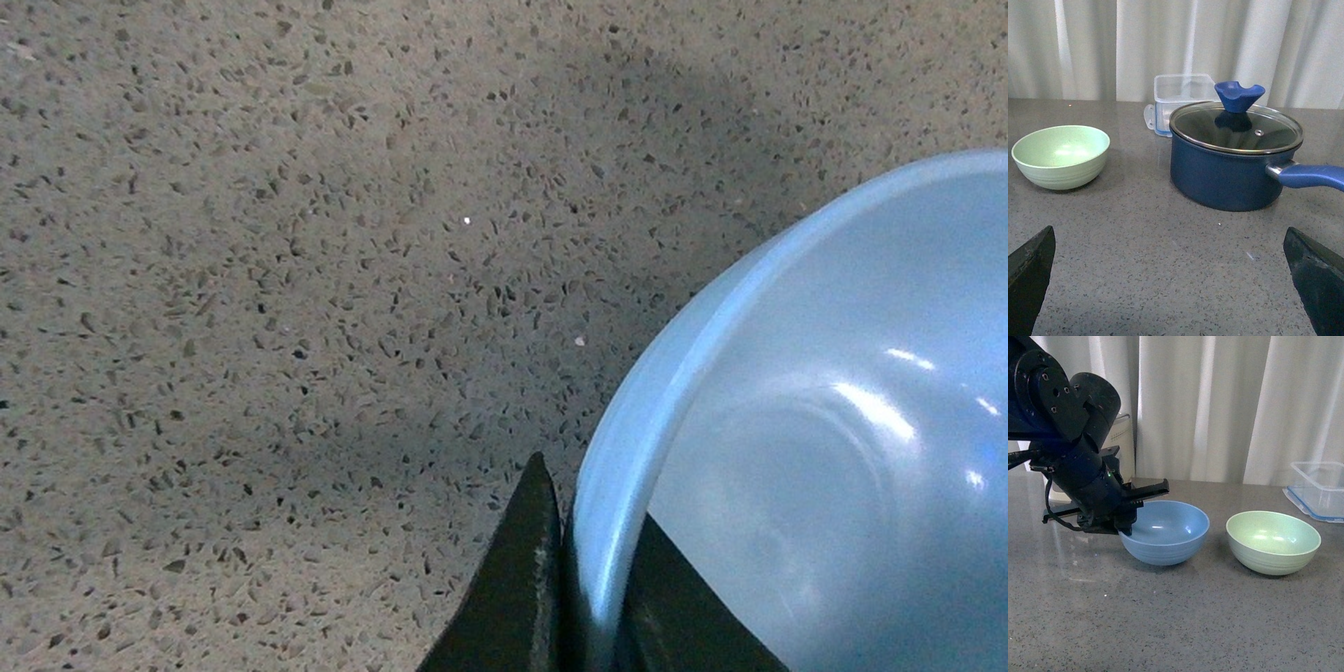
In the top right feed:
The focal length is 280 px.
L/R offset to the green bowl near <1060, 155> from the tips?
13.6 cm to the left or so.
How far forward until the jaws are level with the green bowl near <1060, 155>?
31.7 cm in the pointing direction.
